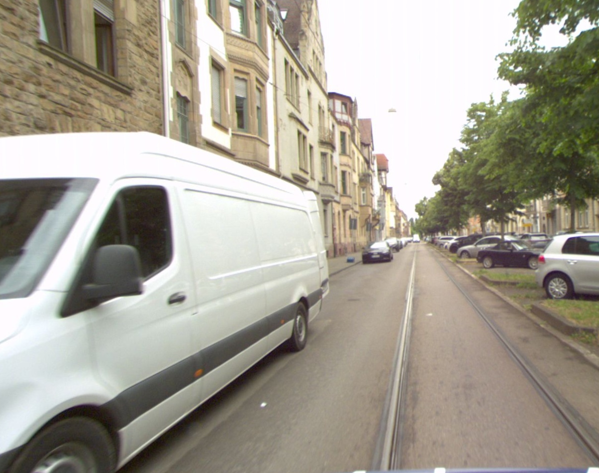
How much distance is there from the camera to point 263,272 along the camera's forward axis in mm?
5774

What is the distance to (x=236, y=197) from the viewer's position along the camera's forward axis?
218 inches

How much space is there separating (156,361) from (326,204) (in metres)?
30.8

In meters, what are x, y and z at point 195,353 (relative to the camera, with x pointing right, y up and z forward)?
(-0.77, -0.96, 4.15)

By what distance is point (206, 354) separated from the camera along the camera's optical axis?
4290mm

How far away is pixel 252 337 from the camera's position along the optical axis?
522 centimetres

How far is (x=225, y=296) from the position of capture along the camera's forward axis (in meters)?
4.69

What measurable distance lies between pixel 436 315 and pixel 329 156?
2527 centimetres

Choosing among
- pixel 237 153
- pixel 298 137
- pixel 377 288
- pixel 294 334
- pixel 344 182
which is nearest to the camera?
pixel 294 334

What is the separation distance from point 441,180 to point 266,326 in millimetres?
34754

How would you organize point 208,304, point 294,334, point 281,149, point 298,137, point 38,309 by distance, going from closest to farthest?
1. point 38,309
2. point 208,304
3. point 294,334
4. point 281,149
5. point 298,137

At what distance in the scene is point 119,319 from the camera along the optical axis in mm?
2999

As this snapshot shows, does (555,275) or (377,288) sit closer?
(555,275)

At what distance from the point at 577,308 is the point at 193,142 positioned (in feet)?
39.5

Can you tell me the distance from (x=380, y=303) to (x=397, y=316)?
2.11 m

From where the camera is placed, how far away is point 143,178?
13.1 ft

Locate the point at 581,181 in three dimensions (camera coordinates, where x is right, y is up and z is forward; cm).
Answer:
(826, 166, 1183)

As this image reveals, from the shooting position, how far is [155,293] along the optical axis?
12.4 feet

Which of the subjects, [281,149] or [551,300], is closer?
[551,300]

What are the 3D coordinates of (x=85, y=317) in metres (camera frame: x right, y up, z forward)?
(-1.08, -0.45, 2.96)

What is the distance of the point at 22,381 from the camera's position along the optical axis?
2.68 meters

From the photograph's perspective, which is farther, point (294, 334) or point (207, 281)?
point (294, 334)

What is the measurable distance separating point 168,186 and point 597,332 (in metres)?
5.56
